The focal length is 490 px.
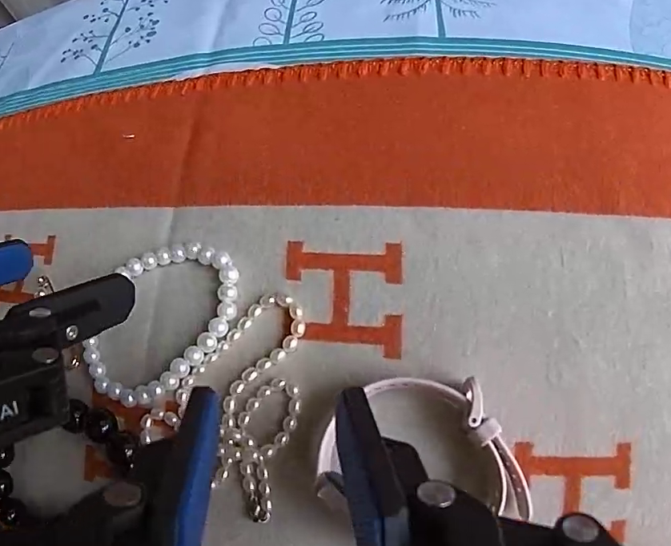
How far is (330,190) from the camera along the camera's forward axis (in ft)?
0.664

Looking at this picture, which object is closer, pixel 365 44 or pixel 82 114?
pixel 365 44

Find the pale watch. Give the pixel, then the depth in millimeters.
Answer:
(482,427), 144 millimeters

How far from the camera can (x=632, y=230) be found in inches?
6.72

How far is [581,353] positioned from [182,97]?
223 millimetres

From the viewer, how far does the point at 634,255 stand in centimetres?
16.8

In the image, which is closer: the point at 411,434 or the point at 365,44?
the point at 411,434

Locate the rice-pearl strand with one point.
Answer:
(255, 418)

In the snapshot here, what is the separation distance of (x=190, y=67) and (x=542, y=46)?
18.7cm

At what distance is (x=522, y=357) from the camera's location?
166mm

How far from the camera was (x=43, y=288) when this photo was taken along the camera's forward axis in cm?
21.9

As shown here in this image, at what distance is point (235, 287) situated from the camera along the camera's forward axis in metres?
0.197

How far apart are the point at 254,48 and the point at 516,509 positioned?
246mm

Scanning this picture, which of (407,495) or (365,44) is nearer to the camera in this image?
(407,495)

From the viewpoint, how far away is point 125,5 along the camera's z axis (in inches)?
11.39

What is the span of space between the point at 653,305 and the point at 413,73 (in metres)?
0.145

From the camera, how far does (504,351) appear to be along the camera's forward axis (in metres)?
0.168

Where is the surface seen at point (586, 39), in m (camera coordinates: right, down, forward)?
(0.130, -0.115, 0.204)

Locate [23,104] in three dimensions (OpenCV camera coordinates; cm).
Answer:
(-21.5, -12.0, 27.7)
